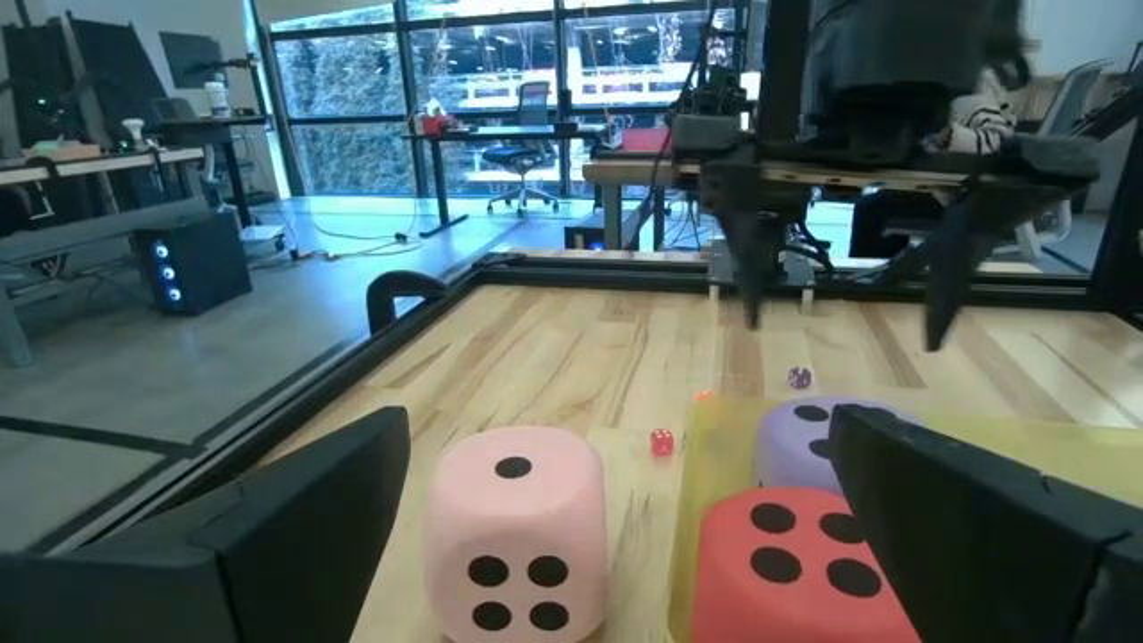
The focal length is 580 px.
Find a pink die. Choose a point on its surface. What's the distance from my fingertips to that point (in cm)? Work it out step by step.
Where the fingertips would meet: pixel (628, 428), depth ≈ 11.0 cm
Pink die: pixel (518, 509), depth ≈ 24.8 cm
Ahead = object depth − fingertip depth = 24.8 − 11.0 = 13.8 cm
Right of the fingertips ≈ -3.4 cm
Down from the fingertips ≈ 6.0 cm
Distance = √(ahead² + right² + down²) = √(13.8² + (-3.4)² + 6.0²) = 15.4 cm
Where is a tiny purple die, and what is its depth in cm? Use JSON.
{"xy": [799, 377], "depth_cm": 49.1}
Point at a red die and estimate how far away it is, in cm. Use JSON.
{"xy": [792, 586], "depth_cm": 19.8}
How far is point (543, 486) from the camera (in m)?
0.258
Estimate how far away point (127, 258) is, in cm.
361.3
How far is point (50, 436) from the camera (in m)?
2.113
